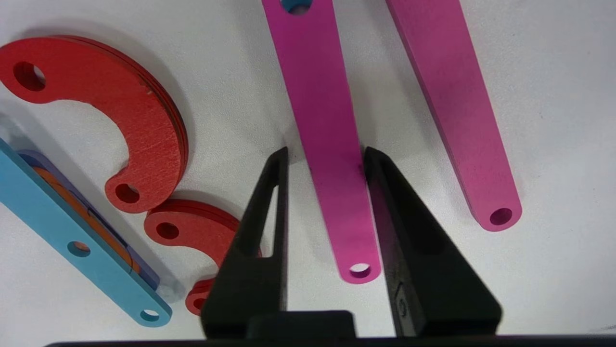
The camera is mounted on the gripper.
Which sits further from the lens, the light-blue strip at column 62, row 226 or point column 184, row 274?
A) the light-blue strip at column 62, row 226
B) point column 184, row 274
B)
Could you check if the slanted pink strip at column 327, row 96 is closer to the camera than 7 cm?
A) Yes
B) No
B)
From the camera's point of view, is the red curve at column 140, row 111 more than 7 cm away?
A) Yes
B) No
A)
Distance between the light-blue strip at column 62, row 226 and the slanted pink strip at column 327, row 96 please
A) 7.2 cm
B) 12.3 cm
B)
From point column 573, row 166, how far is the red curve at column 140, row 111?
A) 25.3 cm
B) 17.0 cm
B)
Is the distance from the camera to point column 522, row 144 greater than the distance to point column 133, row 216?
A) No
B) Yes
A)
